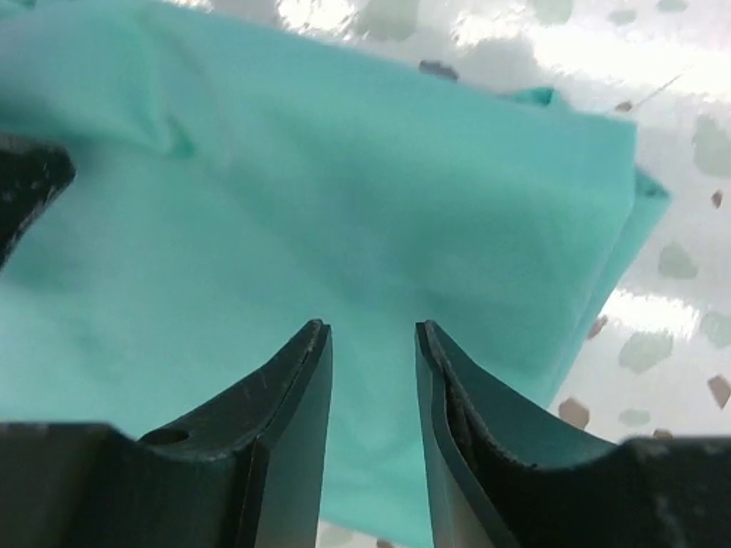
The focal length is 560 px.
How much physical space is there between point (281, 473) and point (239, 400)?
0.018 metres

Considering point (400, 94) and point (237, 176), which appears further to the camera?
point (237, 176)

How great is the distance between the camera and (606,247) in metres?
0.151

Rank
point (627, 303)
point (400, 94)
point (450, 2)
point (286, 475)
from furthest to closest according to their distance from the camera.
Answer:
1. point (627, 303)
2. point (450, 2)
3. point (400, 94)
4. point (286, 475)

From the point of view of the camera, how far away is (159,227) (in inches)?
7.92

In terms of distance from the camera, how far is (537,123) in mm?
155

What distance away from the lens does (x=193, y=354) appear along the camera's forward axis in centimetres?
21.5

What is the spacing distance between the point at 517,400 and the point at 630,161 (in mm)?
89

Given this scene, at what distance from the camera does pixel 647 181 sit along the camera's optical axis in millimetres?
189

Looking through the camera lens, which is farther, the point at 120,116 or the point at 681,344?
the point at 681,344

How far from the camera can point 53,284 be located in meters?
0.216

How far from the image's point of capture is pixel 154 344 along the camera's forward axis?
0.709 ft

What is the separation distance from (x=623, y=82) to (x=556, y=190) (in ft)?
0.203

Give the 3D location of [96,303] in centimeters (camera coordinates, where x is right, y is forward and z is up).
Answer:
(-10.3, 21.5, -1.1)

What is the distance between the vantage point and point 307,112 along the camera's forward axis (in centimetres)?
16.4

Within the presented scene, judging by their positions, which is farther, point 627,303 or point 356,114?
point 627,303

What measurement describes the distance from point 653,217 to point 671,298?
0.034m

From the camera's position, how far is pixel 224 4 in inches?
7.83

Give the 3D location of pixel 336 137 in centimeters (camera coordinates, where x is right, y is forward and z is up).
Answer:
(-0.9, 16.5, 4.0)

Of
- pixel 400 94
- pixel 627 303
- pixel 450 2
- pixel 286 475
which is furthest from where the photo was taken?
pixel 627 303

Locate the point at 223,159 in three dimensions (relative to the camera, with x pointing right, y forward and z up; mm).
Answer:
(-46, 182, 37)

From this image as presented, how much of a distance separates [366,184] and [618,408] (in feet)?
0.449

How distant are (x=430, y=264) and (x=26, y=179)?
0.123 m
